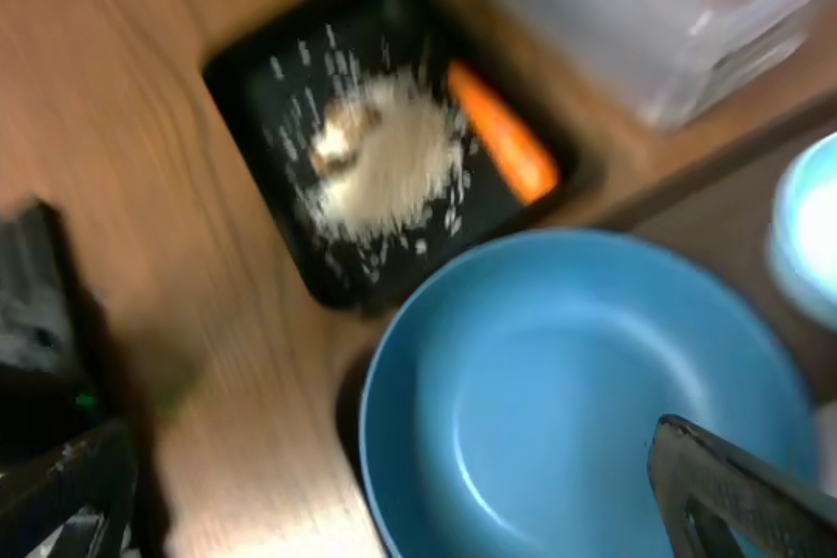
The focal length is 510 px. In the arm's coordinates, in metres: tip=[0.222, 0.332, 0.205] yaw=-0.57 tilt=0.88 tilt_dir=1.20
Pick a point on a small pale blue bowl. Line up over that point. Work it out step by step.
Small pale blue bowl: pixel (830, 250)
Going straight down, the gripper lands at: (478, 492)
Gap right in the image ≈ 0.206 m
Gap up in the image ≈ 0.126 m
Image right, in the arm's axes = (cos(yaw), sin(yaw)) = (cos(-0.57), sin(-0.57)) = (0.842, -0.540)
Image up, in the arm's axes = (-sin(yaw), cos(yaw)) = (0.540, 0.842)
Move = gap right · image right + gap up · image up = 0.206 · (0.842, -0.540) + 0.126 · (0.540, 0.842) = (0.241, -0.005) m
New position = tip + move = (0.222, 0.332) + (0.241, -0.005) = (0.463, 0.327) m
Distance to move = √(0.241² + (-0.005)²) = 0.241 m
Lined up before the move (within 0.02 m)? 0.241 ≥ 0.02, so no
